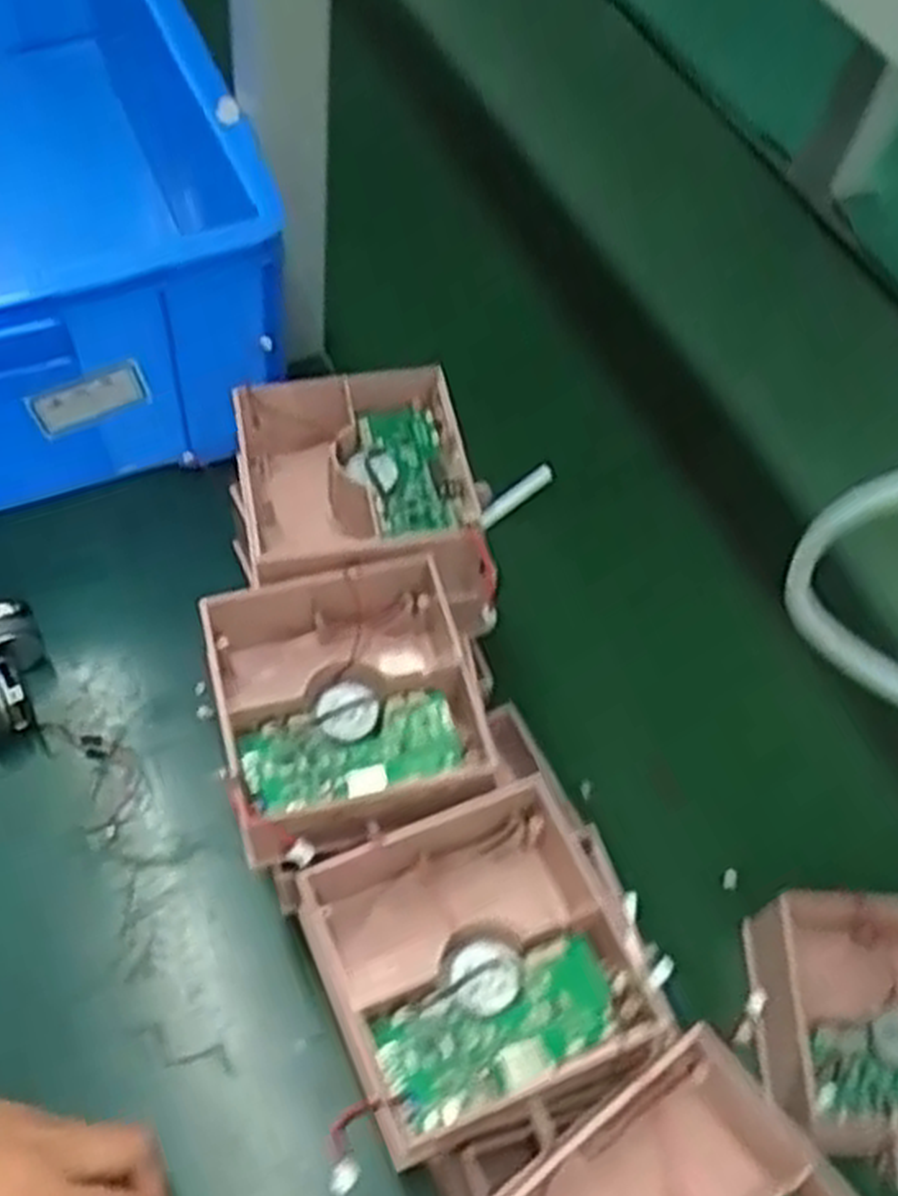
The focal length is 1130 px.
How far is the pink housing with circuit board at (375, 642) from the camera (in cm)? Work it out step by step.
Opposite edges: (214, 705), (472, 653)
True span ≈ 10.9 cm
Apparent span = √((472 - 214)² + (705 - 653)²) = 263 px
Depth = focal length · true span / apparent span = 1130 · 10.9 / 263 = 46.8 cm
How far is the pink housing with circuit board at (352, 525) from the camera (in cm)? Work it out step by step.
Opposite edges: (234, 392), (492, 629)
True span ≈ 16.2 cm
Apparent span = √((492 - 234)² + (629 - 392)²) = 350 px
Depth = focal length · true span / apparent span = 1130 · 16.2 / 350 = 52.3 cm
